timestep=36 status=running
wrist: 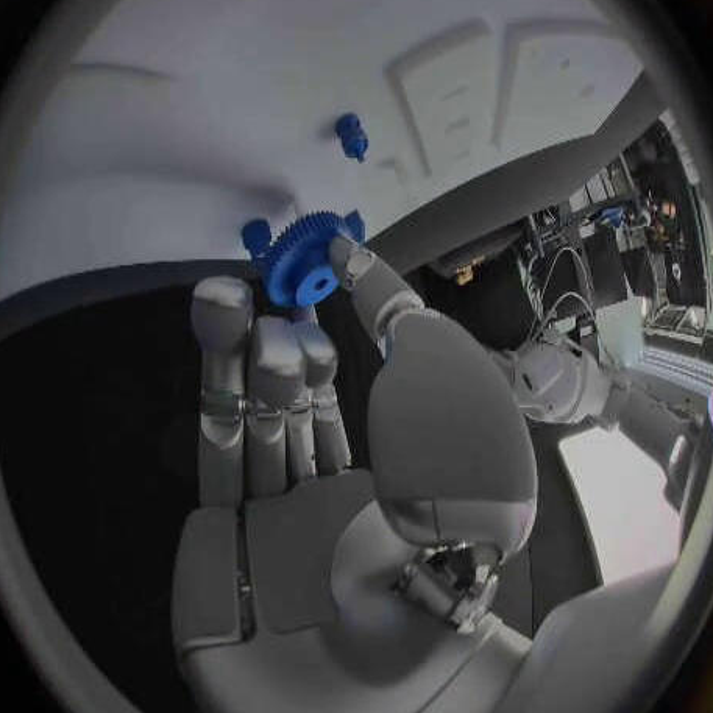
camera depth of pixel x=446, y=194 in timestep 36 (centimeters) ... 21
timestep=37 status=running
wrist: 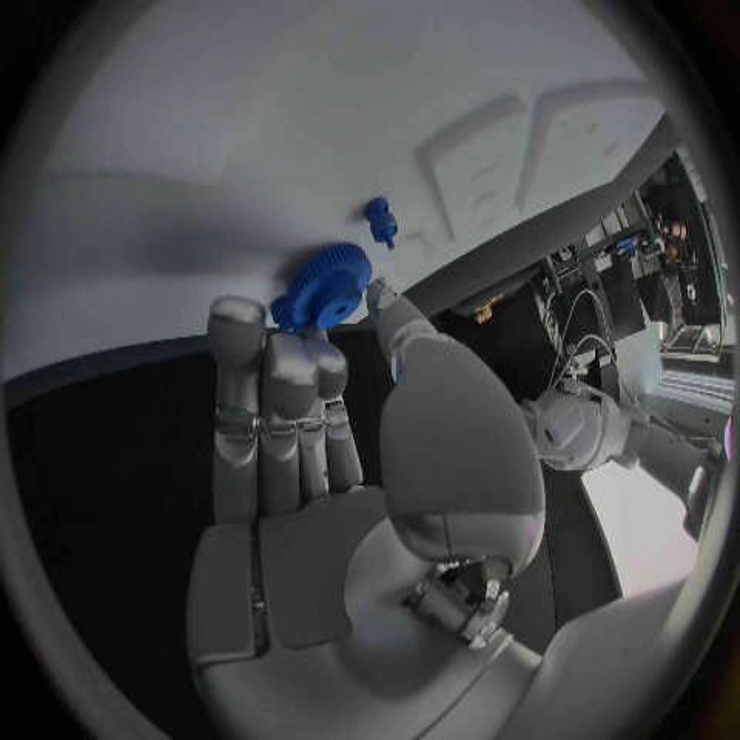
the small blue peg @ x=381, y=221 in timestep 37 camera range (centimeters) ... 10
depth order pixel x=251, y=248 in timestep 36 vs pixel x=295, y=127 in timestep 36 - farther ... pixel x=251, y=248 in timestep 36
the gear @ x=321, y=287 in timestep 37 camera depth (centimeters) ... 13
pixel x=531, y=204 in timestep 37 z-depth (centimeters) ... 13
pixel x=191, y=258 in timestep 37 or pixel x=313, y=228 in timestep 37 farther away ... pixel x=313, y=228 in timestep 37
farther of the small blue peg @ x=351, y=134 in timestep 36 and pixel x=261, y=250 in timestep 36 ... pixel x=261, y=250 in timestep 36
